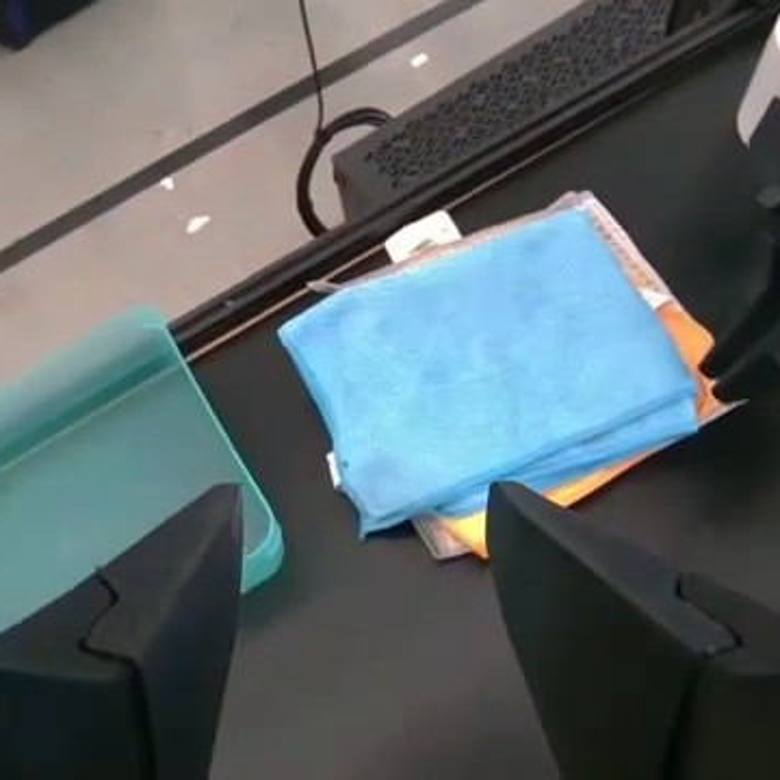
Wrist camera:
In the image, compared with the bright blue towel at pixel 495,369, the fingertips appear lower.
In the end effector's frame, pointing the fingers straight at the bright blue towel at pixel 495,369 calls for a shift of 99 millimeters right and 68 millimeters down.
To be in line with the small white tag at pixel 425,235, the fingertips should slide 74 millimeters right.
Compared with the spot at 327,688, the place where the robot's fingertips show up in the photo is higher.
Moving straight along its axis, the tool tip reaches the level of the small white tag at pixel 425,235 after 411 millimeters.
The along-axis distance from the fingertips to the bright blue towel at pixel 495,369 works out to 291 millimeters.
